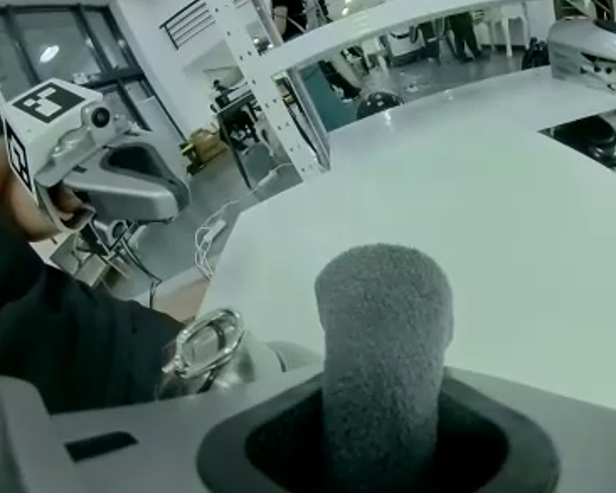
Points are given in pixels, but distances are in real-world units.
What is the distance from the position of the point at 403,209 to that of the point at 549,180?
0.196 meters

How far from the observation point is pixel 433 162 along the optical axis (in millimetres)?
365

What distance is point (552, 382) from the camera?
4.16 inches

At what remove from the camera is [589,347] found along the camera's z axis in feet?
0.327

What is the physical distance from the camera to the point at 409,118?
0.861 m

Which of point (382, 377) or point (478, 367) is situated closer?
point (382, 377)

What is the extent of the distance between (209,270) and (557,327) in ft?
6.072

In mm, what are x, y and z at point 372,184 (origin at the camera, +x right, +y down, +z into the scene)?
(106, -106, 410)

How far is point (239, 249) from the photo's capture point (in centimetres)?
48.1

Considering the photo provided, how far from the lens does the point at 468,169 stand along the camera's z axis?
307mm

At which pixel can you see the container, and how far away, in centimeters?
(206, 352), 9.4 centimeters

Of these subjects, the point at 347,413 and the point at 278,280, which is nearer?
the point at 347,413

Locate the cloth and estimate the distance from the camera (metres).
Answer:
(381, 328), 0.068 metres

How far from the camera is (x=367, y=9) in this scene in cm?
40.7

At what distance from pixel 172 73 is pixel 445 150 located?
6031mm

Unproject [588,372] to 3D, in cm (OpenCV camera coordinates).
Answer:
(17.6, 9.0, 9.2)

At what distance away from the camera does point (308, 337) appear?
0.257 meters

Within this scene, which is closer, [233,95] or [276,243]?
[276,243]

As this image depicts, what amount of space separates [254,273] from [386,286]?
0.342 metres
